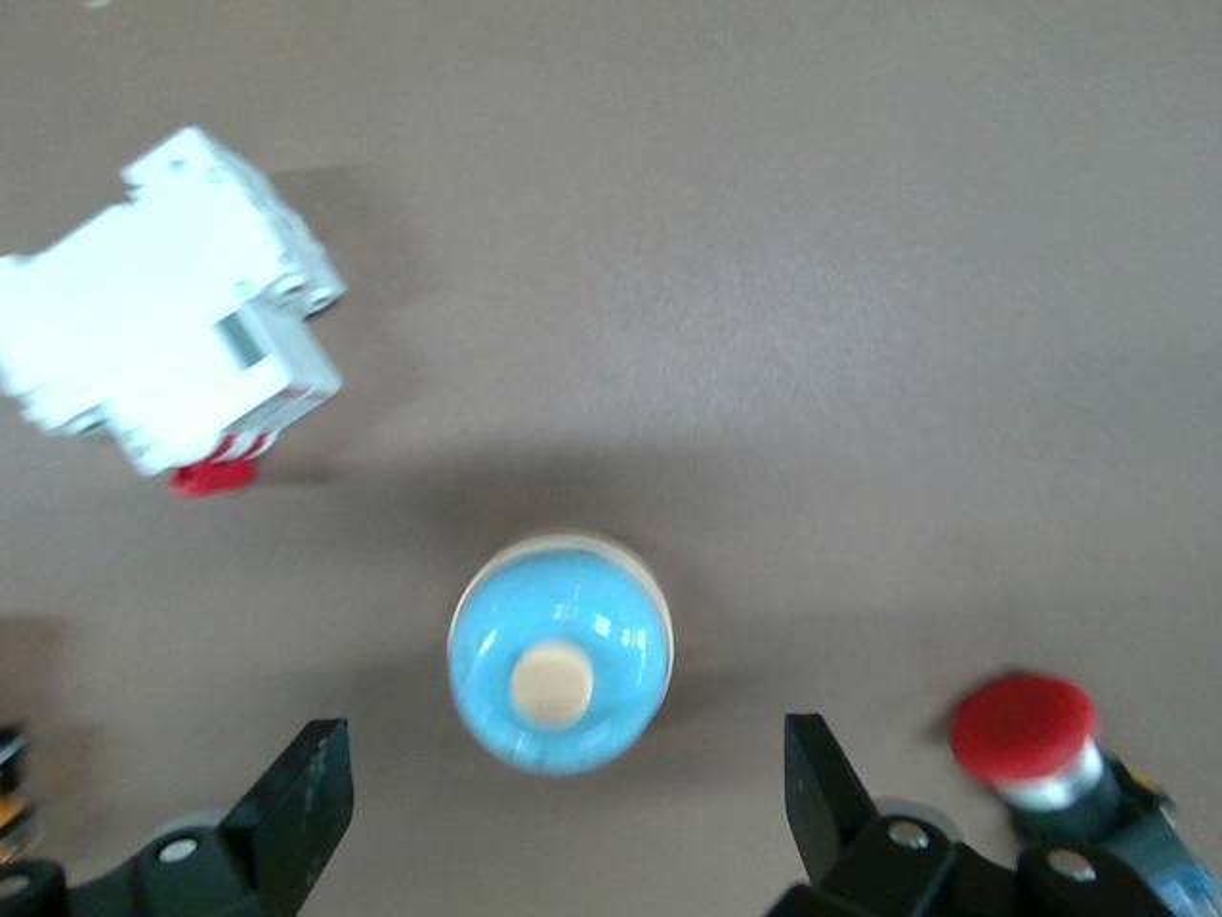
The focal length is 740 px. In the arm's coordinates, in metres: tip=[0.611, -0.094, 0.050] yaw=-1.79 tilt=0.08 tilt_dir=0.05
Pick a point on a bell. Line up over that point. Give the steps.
Bell: at (558, 656)
Spot straight below the gripper: (572, 698)
Error right in the picture ≈ -0.003 m
Error up in the picture ≈ 0.011 m
Picture right, in the arm's axes = (cos(yaw), sin(yaw)) = (cos(-1.79), sin(-1.79)) = (-0.217, -0.976)
Picture up, in the arm's axes = (-sin(yaw), cos(yaw)) = (0.976, -0.217)
Move = error right · picture right + error up · picture up = -0.003 · (-0.217, -0.976) + 0.011 · (0.976, -0.217) = (0.011, 0.001) m
Target = tip + move = (0.611, -0.094) + (0.011, 0.001) = (0.622, -0.093) m
Distance to move = √(0.011² + 0.001²) = 0.011 m
Lined up before the move (within 0.02 m)? 0.011 < 0.02, so yes
